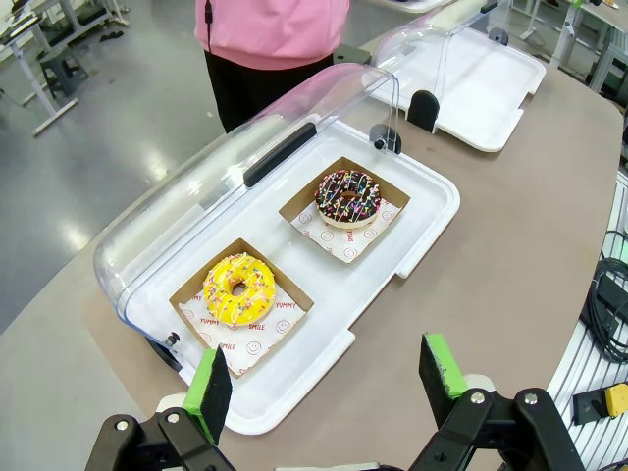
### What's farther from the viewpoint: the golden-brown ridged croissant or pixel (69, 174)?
Can't see any golden-brown ridged croissant.

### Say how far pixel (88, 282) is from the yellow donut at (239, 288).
28.4 centimeters.

